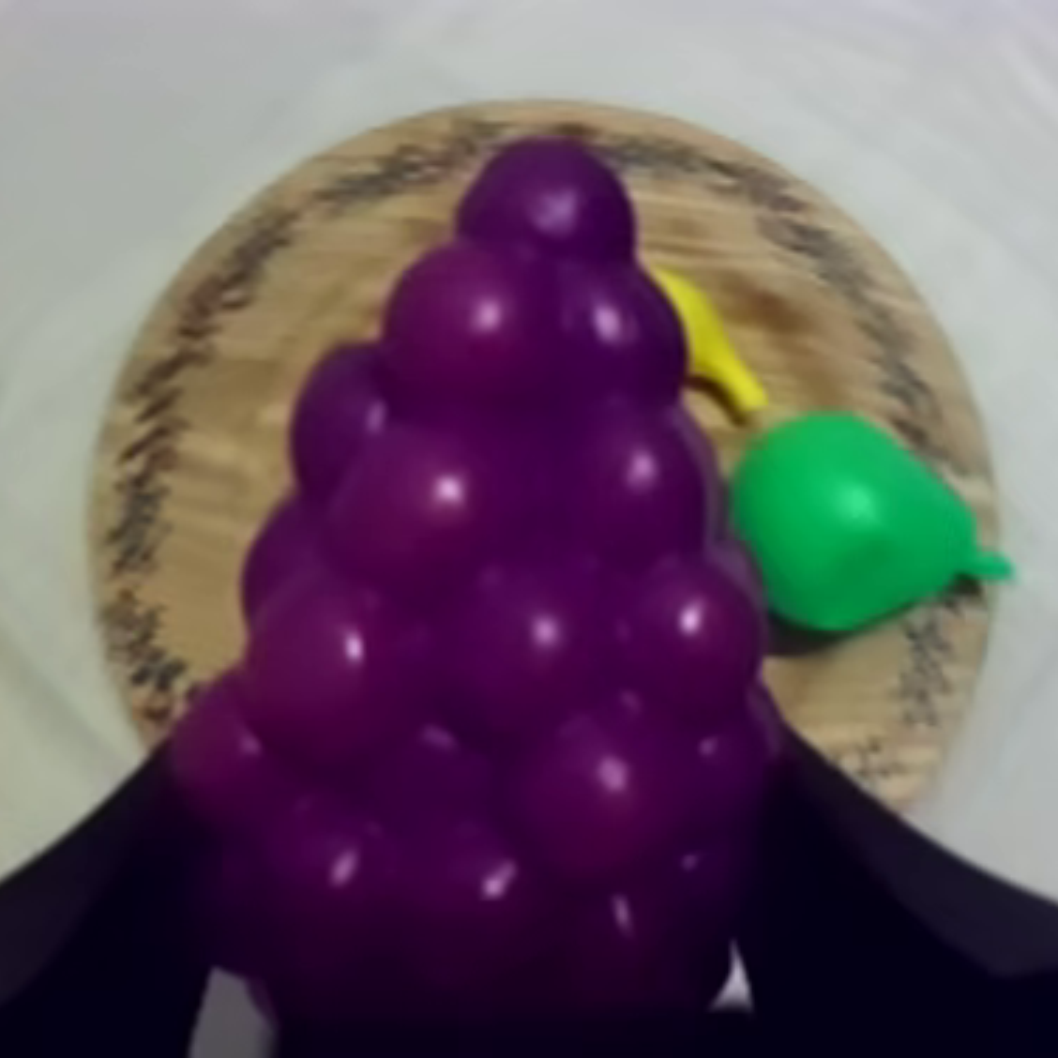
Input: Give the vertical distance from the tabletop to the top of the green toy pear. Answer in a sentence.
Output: Its top is 6.3 centimeters up.
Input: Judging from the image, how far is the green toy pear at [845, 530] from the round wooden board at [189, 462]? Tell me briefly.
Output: Best guess: 23.0 centimeters.
